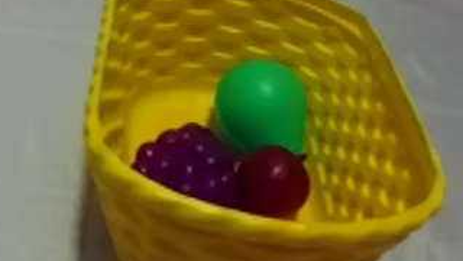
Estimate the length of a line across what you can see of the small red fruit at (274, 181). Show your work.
Actual size ~ 4.4 cm
Endpoints: (238, 181), (308, 181)
Size in the image = 308 - 238 = 70 px
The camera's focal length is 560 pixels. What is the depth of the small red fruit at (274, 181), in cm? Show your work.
Distance from the camera = focal length * actual size / size in the image = 560 * 4.4 / 70 = 35.2 cm
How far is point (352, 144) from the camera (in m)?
0.367
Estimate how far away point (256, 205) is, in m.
0.341
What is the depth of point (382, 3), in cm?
64.6
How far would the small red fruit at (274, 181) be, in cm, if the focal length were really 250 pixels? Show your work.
Distance from the camera = focal length * actual size / size in the image = 250 * 4.4 / 70 = 15.7 cm
